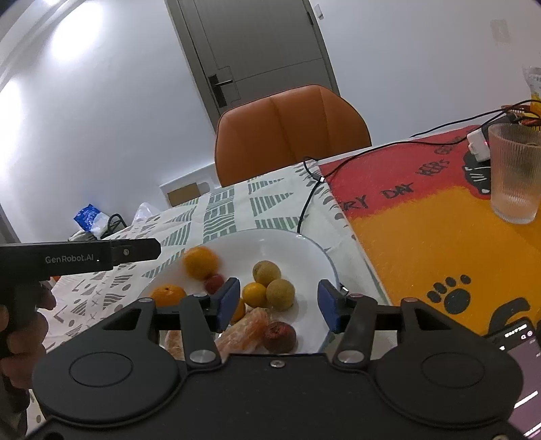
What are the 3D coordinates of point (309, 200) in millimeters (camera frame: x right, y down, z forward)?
(47, -34, 363)

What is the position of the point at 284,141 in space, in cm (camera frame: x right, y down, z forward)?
(2.1, -25.8, 76.7)

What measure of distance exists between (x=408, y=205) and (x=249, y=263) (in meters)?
0.21

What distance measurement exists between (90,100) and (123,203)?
0.88 metres

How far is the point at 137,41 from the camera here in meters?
1.18

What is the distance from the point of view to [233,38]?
4.242 ft

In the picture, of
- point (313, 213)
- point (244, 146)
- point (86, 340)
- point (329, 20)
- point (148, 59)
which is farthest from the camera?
point (148, 59)

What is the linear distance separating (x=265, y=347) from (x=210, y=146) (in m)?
1.65

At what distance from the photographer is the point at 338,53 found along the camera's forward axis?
1.24 metres

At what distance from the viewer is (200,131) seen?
61.99 inches

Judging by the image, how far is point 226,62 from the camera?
4.498ft

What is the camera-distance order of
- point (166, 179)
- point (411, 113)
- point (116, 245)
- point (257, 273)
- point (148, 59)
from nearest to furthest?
point (116, 245)
point (257, 273)
point (411, 113)
point (148, 59)
point (166, 179)

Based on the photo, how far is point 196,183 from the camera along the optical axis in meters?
1.71

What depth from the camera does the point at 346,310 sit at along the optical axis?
0.300 feet

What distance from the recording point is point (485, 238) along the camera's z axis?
0.658 ft

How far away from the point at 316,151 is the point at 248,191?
14.87 inches

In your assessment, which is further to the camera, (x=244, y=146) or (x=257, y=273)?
(x=244, y=146)

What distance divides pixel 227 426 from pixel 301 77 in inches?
69.06

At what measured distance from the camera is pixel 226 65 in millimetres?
1378

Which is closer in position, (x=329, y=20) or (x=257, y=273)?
(x=257, y=273)

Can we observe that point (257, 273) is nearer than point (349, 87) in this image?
Yes

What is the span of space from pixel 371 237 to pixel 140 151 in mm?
1782

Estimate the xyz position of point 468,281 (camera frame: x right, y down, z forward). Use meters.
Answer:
(0.170, 0.052, 0.172)
